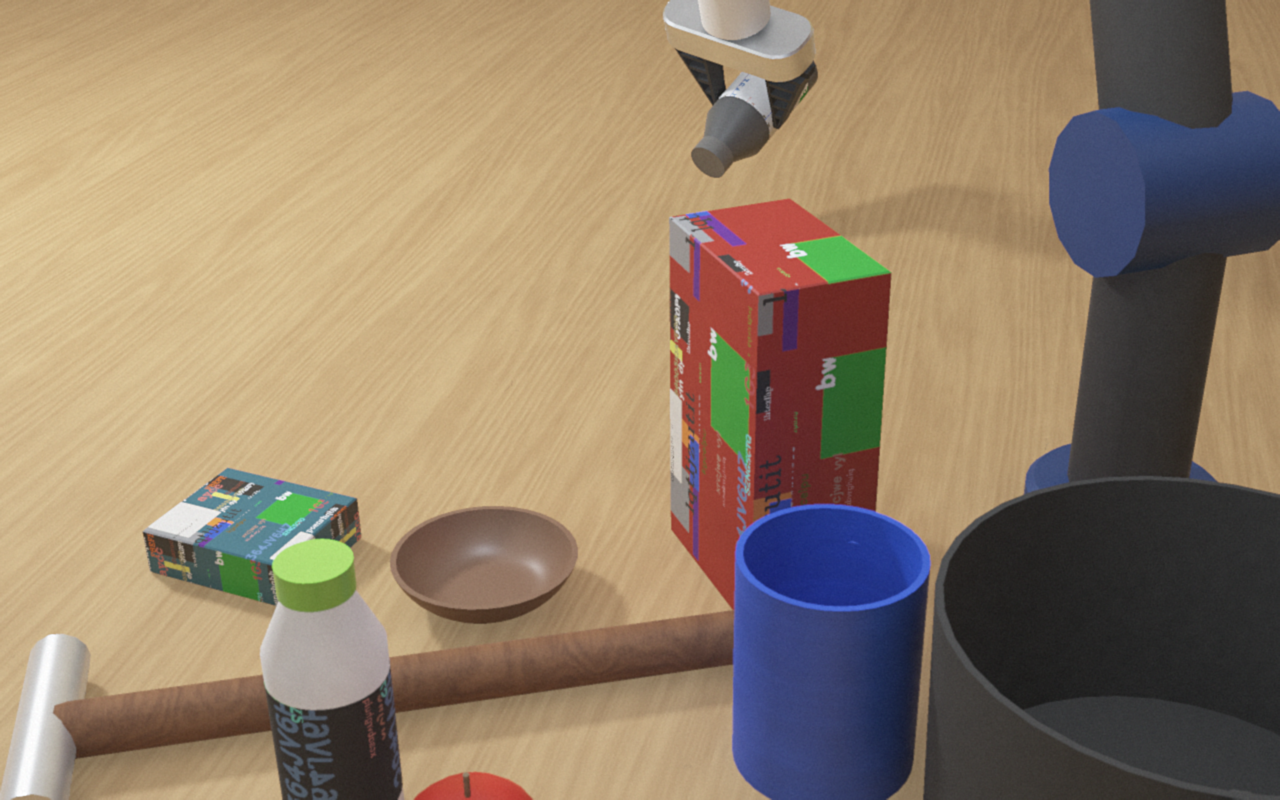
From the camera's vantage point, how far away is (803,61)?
1.12 m

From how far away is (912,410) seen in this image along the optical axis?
3.151 feet

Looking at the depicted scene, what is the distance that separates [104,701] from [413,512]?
0.732 ft

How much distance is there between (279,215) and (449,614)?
61.6 cm

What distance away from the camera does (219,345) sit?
3.463 ft

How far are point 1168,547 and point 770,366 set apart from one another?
7.34 inches

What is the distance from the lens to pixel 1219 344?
1036mm

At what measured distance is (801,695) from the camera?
24.57 inches

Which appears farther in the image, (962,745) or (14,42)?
(14,42)

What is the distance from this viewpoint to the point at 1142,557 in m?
0.68

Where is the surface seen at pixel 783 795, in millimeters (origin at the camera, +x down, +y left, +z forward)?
(164, -59, 651)

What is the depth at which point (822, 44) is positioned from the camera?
171.3 cm

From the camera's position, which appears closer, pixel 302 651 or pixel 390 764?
pixel 302 651

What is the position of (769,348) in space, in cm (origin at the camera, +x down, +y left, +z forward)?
(-2.3, -5.7, 69.0)

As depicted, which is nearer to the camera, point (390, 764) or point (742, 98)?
point (390, 764)

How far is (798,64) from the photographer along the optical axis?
3.664 feet

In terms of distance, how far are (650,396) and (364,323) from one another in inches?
8.94
